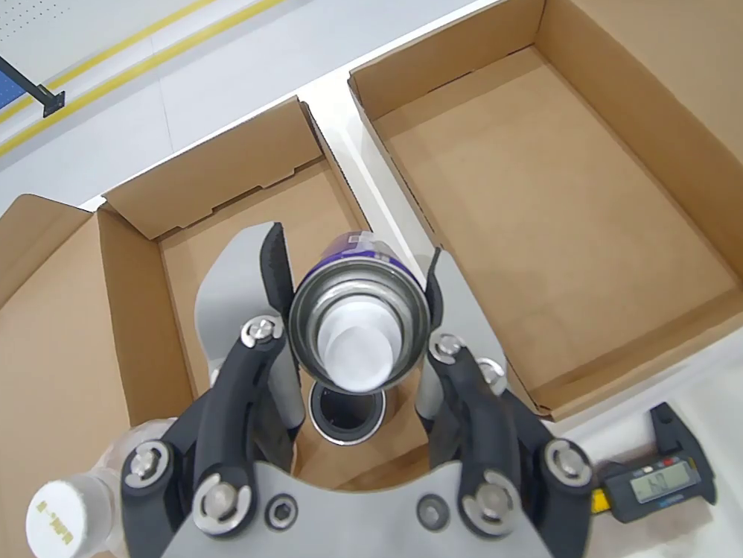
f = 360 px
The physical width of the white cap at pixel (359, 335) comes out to 2.4 cm.
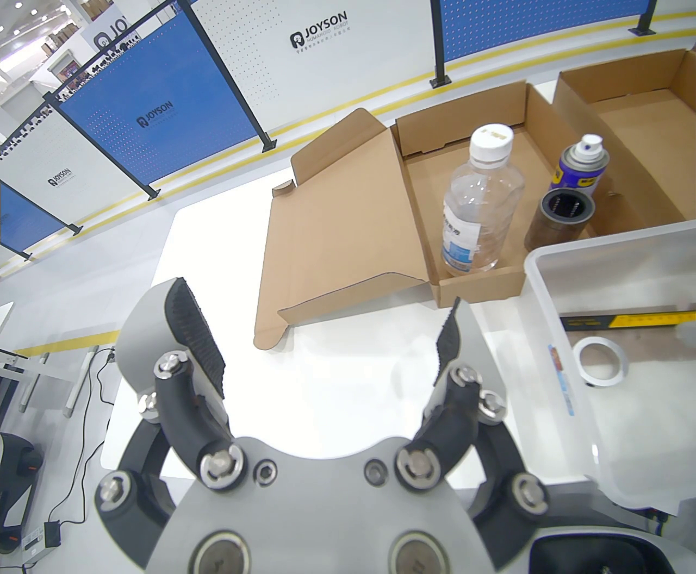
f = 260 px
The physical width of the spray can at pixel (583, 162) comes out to 4.3 cm.
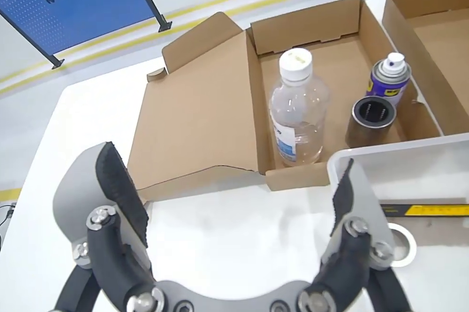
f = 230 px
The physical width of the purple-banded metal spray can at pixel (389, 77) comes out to 4.3 cm.
